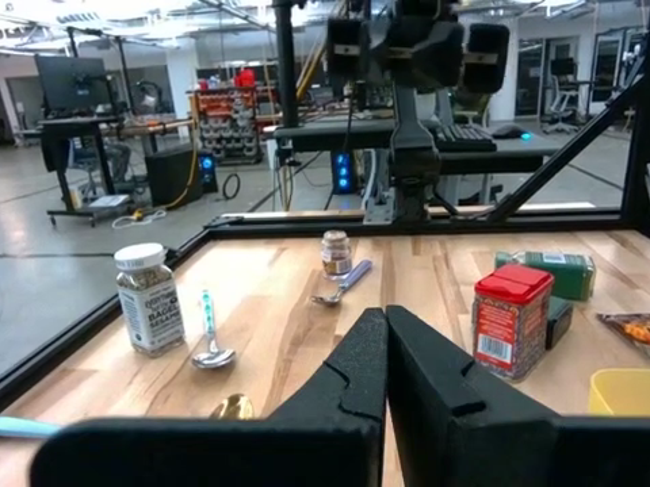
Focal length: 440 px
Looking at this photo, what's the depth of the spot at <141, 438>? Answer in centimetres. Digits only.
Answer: 3.6
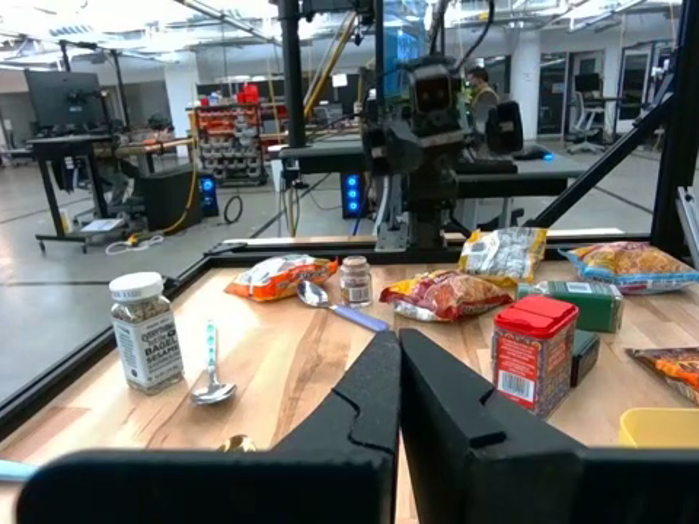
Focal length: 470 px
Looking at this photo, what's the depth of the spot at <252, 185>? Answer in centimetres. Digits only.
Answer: 528.4
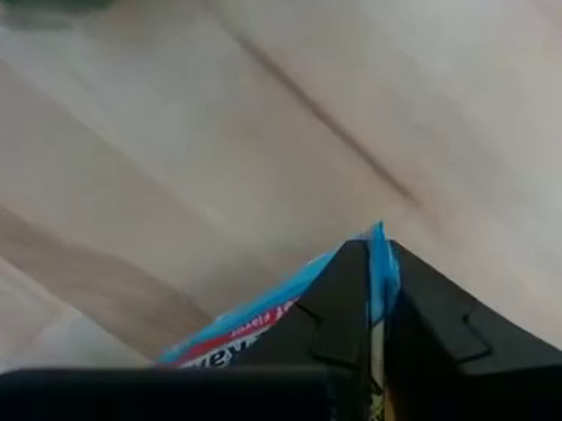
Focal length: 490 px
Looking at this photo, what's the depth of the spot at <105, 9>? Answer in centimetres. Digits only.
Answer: 11.5
